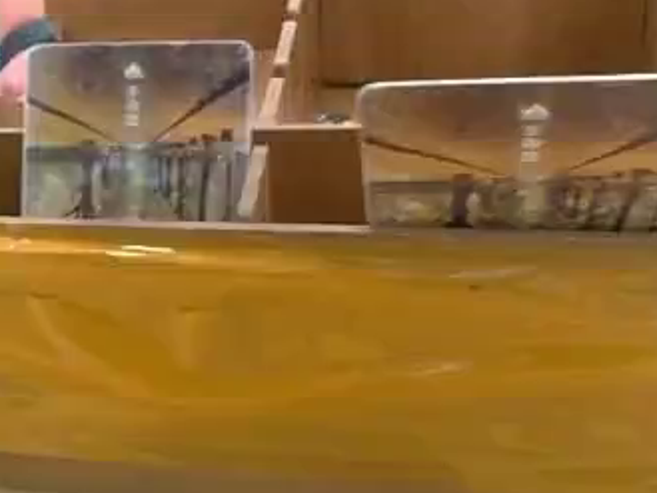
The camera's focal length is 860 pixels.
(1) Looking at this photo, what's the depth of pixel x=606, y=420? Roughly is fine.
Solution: 7 in.
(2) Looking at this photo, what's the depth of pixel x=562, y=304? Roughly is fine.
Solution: 7 in.
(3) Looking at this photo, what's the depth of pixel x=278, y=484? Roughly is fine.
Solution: 8 in.
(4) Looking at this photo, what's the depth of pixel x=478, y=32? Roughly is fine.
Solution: 11 in.
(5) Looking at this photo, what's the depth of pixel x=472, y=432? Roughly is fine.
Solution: 7 in.
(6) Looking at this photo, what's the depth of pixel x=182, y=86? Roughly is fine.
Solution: 8 in.
